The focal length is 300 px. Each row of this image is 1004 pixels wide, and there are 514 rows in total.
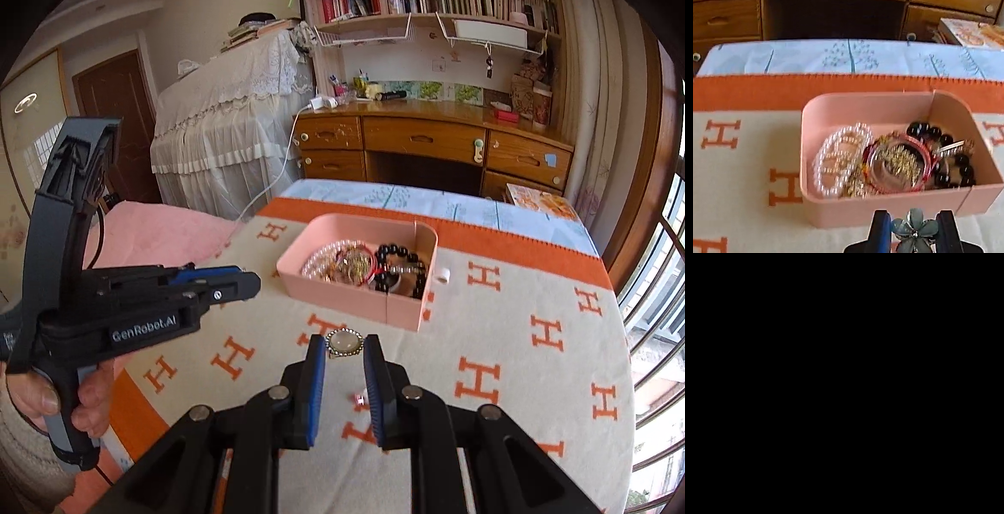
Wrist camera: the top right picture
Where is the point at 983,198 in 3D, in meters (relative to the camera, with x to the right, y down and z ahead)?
(0.120, 0.065, 0.245)

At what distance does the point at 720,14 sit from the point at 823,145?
2.904 ft

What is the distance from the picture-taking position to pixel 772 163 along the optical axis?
0.305m

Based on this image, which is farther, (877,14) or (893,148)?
(877,14)

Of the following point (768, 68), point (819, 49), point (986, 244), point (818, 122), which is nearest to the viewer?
point (986, 244)

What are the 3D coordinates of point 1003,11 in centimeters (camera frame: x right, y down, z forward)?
(53.0, -42.6, 90.7)

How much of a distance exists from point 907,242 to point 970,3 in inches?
39.60

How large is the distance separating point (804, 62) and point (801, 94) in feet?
0.257

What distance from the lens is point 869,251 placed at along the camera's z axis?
9.2 centimetres

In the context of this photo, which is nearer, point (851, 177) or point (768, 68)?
point (851, 177)

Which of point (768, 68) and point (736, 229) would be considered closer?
point (736, 229)

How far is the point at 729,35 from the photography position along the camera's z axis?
1.013 m

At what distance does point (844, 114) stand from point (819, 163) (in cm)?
6.4

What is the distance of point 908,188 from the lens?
0.262 meters

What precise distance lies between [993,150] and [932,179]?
0.380ft

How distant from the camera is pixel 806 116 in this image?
297 millimetres

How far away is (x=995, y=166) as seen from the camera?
24.8cm

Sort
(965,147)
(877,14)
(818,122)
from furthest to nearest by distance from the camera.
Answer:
(877,14) → (818,122) → (965,147)

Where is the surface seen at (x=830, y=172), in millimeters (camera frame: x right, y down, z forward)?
(-19, 45, 295)

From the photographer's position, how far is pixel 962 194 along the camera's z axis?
23.5 centimetres

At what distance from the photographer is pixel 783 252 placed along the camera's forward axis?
9.34 inches

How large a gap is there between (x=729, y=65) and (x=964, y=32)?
2.083 ft

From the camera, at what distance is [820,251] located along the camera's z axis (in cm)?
23.9
